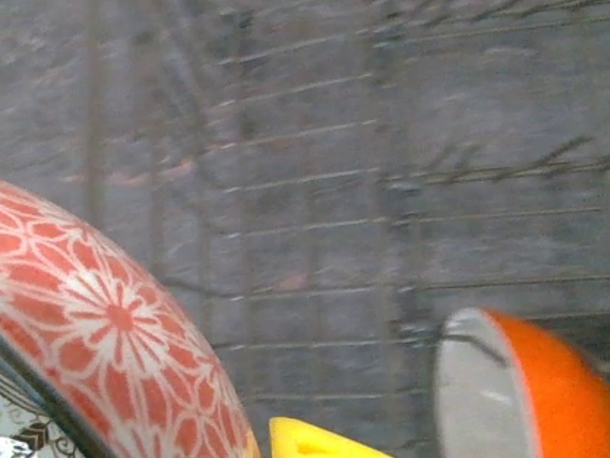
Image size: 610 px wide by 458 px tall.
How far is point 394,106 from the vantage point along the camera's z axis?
39.9 cm

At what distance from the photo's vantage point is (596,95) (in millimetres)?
390

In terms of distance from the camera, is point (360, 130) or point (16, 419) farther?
point (360, 130)

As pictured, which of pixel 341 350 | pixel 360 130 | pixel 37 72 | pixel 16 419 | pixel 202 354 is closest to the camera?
pixel 202 354

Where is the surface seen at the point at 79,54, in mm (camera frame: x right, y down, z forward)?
(-174, -135, 426)

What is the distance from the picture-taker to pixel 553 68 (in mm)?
396

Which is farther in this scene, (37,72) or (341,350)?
(37,72)

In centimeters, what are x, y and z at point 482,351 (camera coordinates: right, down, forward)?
(8.6, 6.0, 28.9)

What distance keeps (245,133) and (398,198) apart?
115mm

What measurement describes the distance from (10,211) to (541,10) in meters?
0.419

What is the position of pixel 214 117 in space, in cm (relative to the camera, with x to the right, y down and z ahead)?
(-6.6, -8.0, 40.7)

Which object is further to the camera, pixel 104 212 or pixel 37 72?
pixel 37 72

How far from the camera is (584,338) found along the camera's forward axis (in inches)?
14.21

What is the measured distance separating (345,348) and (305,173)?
12.0 cm

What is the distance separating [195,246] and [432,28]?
0.735 ft

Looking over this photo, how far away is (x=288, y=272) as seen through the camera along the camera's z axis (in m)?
0.382

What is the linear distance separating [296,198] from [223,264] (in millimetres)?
67

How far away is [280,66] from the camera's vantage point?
1.349ft

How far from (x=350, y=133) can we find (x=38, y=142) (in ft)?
0.762

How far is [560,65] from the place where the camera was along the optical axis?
396 mm

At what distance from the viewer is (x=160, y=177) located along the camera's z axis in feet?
1.317

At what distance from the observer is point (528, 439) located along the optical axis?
23.0 cm

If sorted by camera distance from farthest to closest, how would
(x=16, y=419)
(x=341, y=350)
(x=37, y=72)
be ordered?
(x=37, y=72) → (x=341, y=350) → (x=16, y=419)
